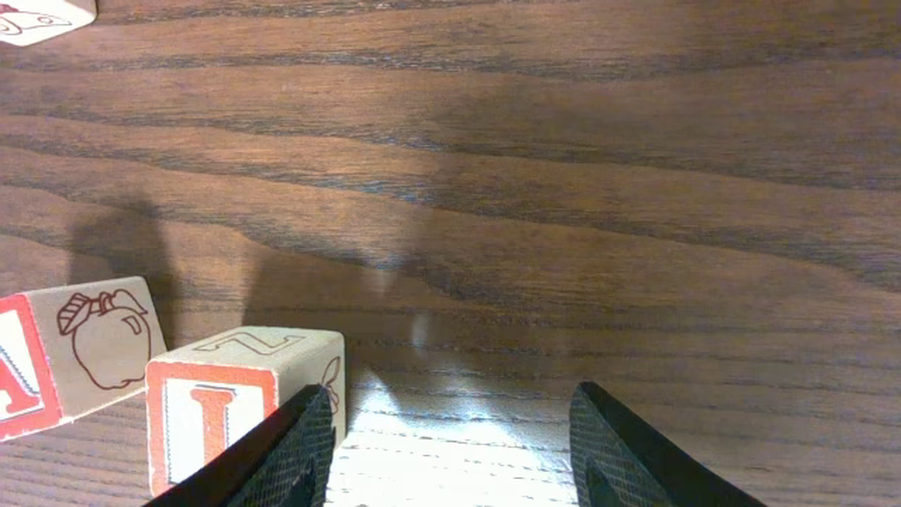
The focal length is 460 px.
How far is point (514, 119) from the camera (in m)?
0.10
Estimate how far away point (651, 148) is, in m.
0.10
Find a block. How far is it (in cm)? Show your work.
Pixel: (79, 330)
Endpoints: (67, 286), (85, 413)
Size in the image = √((85 − 67)² + (413 − 286)²) = 128 px
Real size ≈ 2.9 cm
Distance = focal length × real size ÷ size in the image = 460 × 2.9 ÷ 128 = 10.4 cm
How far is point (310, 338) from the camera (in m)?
0.11
